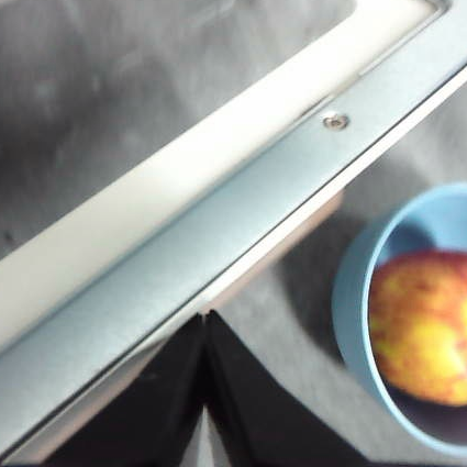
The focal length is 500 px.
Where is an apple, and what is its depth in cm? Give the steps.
Position in the image: (452, 319)
Endpoints: (453, 252), (453, 406)
Size in pixels = 406 - 252 = 154 px
True size ≈ 6.9 cm
Depth = focal length × true size / size in pixels = 500 × 6.9 / 154 = 22.4 cm
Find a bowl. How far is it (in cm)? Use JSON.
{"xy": [462, 217], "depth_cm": 26.4}
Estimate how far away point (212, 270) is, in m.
0.124
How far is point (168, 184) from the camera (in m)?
0.143
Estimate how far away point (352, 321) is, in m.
0.223
